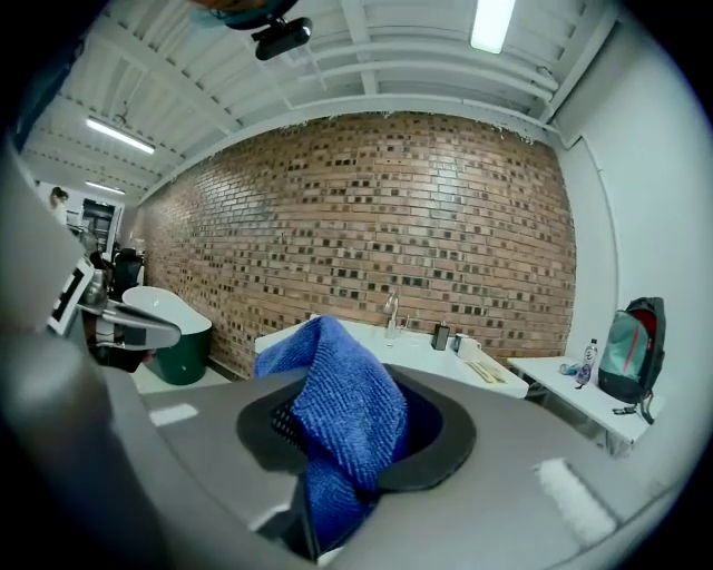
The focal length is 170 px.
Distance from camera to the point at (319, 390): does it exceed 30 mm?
yes
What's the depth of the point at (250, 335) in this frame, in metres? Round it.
1.19
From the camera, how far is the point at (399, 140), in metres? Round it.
0.97
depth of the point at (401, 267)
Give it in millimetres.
955
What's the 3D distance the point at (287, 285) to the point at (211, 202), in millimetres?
1475
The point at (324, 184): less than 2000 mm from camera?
yes
